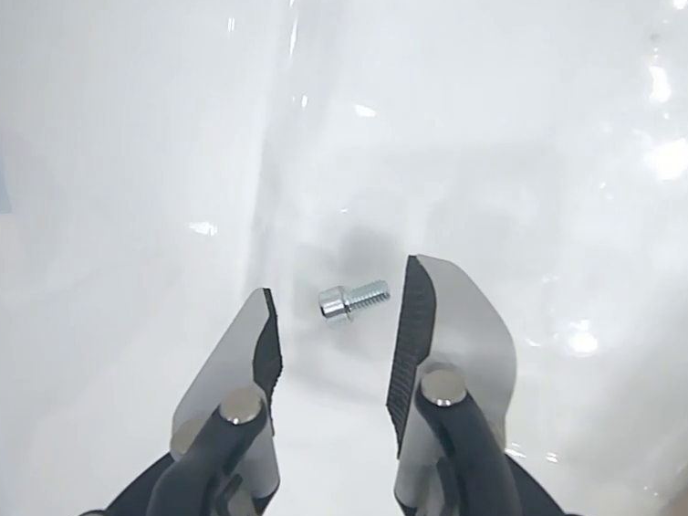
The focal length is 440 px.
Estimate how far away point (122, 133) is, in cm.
13.6
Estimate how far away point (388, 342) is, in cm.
15.8
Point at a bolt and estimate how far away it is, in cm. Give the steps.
Location: (353, 304)
Edge pixels: (319, 309), (389, 290)
Apparent size = √((389 − 319)² + (309 − 290)²) = 73 px
True size ≈ 2.4 cm
Depth = focal length × true size / apparent size = 440 × 2.4 / 73 = 14.5 cm
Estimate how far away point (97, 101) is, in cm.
13.2
